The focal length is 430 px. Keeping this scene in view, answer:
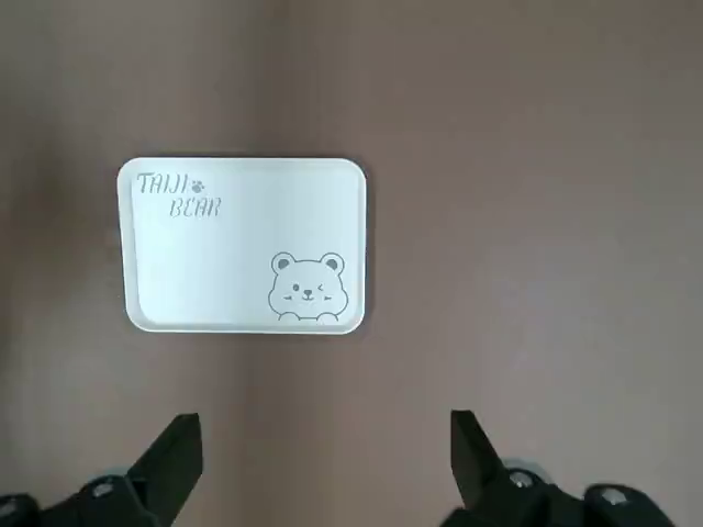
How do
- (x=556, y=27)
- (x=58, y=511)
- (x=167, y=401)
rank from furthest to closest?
(x=167, y=401) > (x=556, y=27) > (x=58, y=511)

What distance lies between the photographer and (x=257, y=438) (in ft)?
1.908

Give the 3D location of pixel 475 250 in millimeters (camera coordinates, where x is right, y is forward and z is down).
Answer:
(155, 541, -19)

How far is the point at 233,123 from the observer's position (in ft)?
1.716

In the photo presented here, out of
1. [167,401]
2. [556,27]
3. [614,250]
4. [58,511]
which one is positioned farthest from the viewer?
[167,401]

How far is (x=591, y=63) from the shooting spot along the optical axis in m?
0.506

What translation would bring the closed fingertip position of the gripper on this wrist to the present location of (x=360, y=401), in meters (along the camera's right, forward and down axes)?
(0.019, 0.416, 0.128)

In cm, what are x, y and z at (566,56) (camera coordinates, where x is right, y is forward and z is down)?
(25.6, 50.6, -25.1)

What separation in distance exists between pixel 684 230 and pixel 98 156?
0.746 m

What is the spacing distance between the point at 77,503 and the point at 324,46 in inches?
20.58

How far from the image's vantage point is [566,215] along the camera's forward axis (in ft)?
1.748

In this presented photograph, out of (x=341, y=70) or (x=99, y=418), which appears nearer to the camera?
(x=341, y=70)

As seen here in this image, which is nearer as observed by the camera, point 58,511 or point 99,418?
point 58,511

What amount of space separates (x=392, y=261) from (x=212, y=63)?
0.329m

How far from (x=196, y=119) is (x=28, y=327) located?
14.17 inches

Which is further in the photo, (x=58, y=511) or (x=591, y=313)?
(x=591, y=313)

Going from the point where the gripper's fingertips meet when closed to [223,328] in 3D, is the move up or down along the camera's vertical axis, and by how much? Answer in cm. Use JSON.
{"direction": "down", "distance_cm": 2.9}

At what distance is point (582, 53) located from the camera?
0.505m

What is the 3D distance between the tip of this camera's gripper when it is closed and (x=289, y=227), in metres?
0.403

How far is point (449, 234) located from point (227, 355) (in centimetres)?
33.1

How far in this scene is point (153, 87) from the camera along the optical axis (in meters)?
0.518

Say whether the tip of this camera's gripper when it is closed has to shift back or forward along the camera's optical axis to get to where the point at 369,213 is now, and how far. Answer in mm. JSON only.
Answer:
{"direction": "forward", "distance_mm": 380}

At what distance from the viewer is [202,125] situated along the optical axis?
0.524 meters

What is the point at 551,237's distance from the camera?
0.537 m

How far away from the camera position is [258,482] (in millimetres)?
591

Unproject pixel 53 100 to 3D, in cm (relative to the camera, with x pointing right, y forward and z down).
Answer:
(-37.1, 52.2, -20.4)

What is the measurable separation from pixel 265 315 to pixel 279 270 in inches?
2.48
